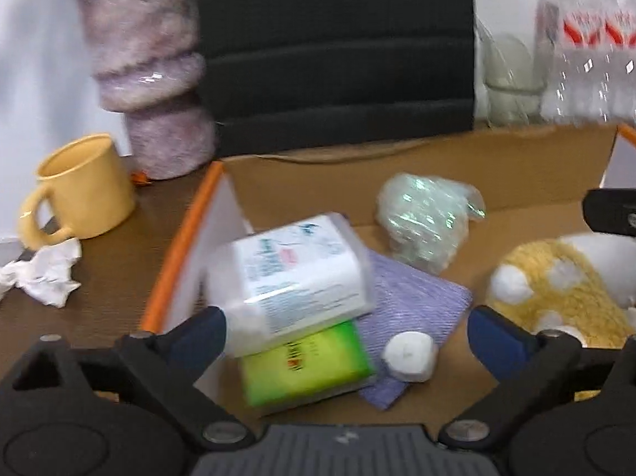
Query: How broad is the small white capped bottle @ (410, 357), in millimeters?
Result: 29 millimeters
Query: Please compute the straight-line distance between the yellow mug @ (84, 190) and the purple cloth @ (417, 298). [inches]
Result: 12.4 inches
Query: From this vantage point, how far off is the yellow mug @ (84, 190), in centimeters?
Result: 33.8 centimeters
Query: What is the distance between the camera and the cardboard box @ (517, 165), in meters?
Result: 0.307 meters
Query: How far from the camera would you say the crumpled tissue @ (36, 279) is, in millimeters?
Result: 291 millimeters
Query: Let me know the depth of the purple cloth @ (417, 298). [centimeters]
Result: 24.5 centimeters
